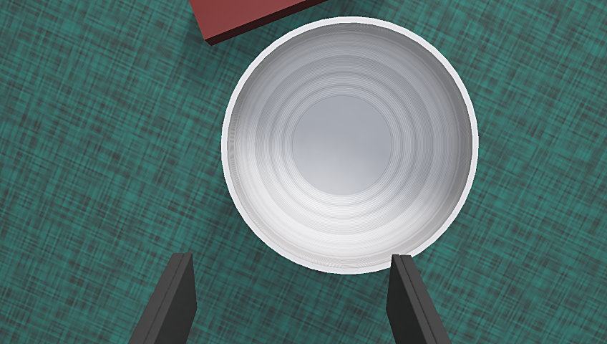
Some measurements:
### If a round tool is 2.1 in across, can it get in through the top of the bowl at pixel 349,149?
Yep

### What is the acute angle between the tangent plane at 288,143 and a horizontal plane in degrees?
32

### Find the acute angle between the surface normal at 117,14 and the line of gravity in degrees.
0

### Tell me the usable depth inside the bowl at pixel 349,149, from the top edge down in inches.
1.7

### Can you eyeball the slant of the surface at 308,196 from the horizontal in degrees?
32

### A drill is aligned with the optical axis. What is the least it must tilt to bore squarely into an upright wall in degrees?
85

